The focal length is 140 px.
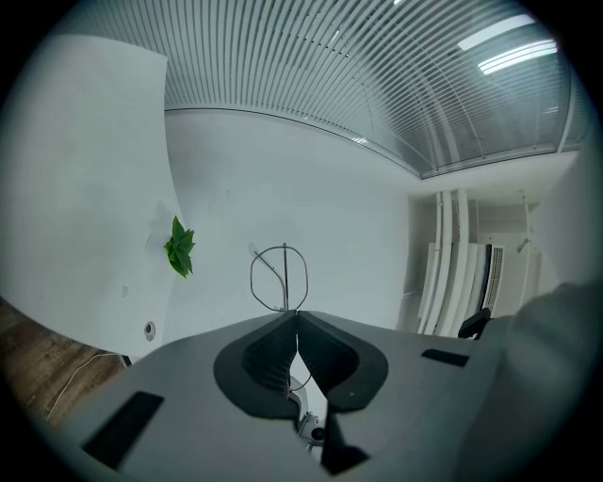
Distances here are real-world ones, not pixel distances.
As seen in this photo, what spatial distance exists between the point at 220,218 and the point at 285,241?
0.874ft

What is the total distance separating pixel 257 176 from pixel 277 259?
352mm

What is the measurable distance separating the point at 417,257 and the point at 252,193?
1243mm

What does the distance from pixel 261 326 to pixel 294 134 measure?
0.724 m

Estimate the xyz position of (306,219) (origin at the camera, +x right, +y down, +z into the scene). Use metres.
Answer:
(0.019, -0.091, 0.618)

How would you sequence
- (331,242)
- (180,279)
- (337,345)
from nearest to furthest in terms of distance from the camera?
(337,345) < (180,279) < (331,242)

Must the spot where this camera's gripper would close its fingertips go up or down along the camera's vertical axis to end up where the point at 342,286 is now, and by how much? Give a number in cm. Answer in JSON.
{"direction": "down", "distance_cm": 18.0}

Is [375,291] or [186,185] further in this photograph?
[375,291]

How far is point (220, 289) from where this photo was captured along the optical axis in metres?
0.487

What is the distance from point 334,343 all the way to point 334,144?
2.582 ft

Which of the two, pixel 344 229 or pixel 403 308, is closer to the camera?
pixel 344 229

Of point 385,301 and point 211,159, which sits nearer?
point 211,159

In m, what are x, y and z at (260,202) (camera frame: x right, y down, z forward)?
(-0.167, -0.151, 0.545)

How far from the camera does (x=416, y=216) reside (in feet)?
3.098

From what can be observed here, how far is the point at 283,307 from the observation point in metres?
0.581

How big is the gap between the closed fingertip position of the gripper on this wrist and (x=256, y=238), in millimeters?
474

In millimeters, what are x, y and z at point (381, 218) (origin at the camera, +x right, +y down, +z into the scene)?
(467, -129, 777)

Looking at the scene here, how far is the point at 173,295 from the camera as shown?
1.344ft

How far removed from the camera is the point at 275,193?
56.6 centimetres

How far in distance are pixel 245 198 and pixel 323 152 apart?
16.83 inches

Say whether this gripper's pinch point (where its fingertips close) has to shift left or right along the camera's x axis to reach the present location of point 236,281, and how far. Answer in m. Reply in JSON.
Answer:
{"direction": "left", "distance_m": 0.265}

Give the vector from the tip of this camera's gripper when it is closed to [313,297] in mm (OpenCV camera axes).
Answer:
(42, 212, 517)

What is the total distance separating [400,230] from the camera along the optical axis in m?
0.859

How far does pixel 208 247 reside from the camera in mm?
474

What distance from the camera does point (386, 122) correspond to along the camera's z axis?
0.480 m

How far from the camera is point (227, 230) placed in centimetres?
50.1

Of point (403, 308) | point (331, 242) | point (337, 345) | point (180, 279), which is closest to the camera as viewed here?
point (337, 345)
